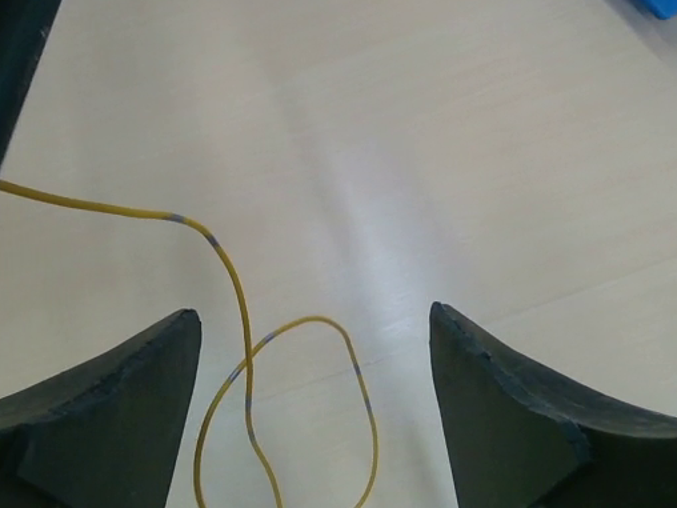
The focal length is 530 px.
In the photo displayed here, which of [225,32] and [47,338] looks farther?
[225,32]

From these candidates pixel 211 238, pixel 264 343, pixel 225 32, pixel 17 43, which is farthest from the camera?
pixel 225 32

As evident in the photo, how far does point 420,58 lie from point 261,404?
24.5 cm

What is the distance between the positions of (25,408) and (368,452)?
0.211 meters

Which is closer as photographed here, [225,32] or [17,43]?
[17,43]

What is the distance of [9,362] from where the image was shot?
1.002ft

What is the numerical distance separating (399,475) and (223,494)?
8.9 cm

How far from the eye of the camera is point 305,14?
38.2 centimetres

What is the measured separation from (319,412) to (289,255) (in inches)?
3.59

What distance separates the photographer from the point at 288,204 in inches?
12.75

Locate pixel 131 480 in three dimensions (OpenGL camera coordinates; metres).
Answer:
(-0.040, -0.043, -0.100)

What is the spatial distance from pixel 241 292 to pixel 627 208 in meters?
0.225

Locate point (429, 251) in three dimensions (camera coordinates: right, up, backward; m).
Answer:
(0.052, 0.002, -0.302)

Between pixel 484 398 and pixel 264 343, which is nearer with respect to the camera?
pixel 484 398

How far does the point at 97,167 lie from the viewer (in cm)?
35.1

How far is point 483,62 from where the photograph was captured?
13.71 inches

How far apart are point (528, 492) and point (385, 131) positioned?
28.1 centimetres

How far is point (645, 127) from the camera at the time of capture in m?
0.317

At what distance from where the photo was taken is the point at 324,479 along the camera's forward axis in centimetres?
26.2

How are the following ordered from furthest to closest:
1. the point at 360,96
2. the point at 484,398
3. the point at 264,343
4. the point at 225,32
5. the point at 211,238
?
the point at 225,32 → the point at 360,96 → the point at 211,238 → the point at 264,343 → the point at 484,398

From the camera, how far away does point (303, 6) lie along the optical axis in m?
0.386

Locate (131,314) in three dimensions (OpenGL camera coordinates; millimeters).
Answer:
(-122, -35, -308)

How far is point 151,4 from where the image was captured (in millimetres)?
405
